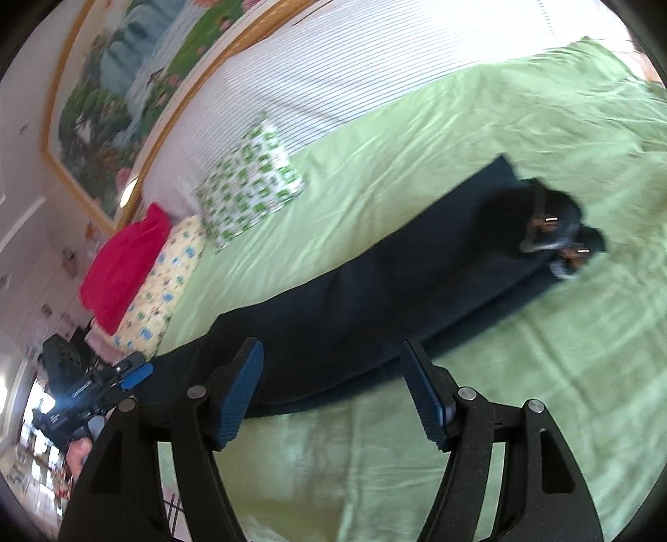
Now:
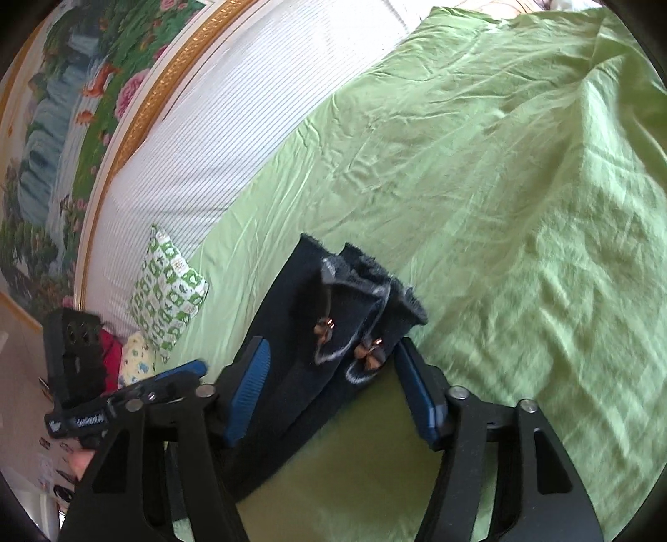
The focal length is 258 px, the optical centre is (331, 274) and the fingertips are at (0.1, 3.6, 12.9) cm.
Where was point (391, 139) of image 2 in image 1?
[555, 124]
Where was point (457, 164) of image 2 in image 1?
[611, 165]
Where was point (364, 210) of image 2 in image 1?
[532, 164]
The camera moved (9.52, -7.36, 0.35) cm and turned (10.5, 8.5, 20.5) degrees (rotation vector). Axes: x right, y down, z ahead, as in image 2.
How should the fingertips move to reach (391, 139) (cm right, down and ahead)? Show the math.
Same point in image 1: (555, 124)
Lens distortion: too large to triangulate
Depth by eye ≈ 23.2 cm
Right of the camera ≈ 6.1 cm
Down from the camera ≈ -13.8 cm
From the fingertips = (right, down, depth) - fingertips = (6.1, -13.8, 23.2) - (0.1, 3.6, 12.9) = (6.0, -17.4, 10.3) cm
Between the fingers? no
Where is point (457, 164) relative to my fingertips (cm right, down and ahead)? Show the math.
Same point in image 1: (611, 165)
Lens distortion: too large to triangulate
Depth by eye ≈ 15.1 cm
Right of the camera ≈ 8.7 cm
Down from the camera ≈ -7.6 cm
From the fingertips = (right, down, depth) - fingertips = (8.7, -7.6, 15.1) - (0.1, 3.6, 12.9) = (8.6, -11.2, 2.2) cm
Between the fingers? no
